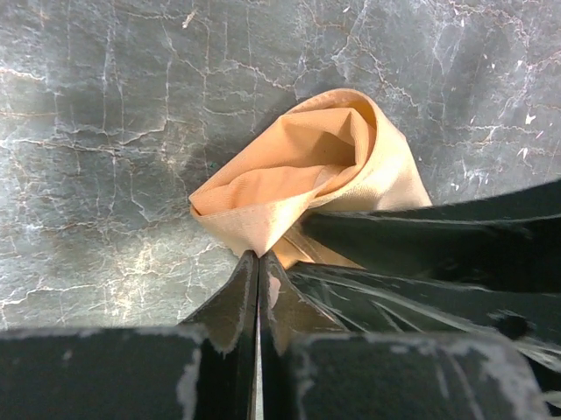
Question: Tell me if the spot at pixel (24, 312) is nearer to the camera than 0.2 m. Return a boolean.
Answer: True

Question: How far from the camera would you say the spot at pixel (541, 112) is? Roughly is fine.
Answer: The picture puts the spot at pixel (541, 112) at a depth of 0.27 m.

Question: What is the distance between the camera and the spot at pixel (173, 290)? Roughly is fine.
Answer: The spot at pixel (173, 290) sits 0.17 m from the camera.

Question: depth of the spot at pixel (530, 171)
Roughly is fine.
Answer: The camera sees the spot at pixel (530, 171) at a depth of 0.29 m.

Question: In this photo, does the spot at pixel (371, 154) lie less than 0.25 m from the point the shot was taken from? Return a boolean.
Answer: True

Question: Please tell me the depth of the spot at pixel (355, 187) as seen from the camera. Roughly is fine.
Answer: The spot at pixel (355, 187) has a depth from the camera of 0.15 m.

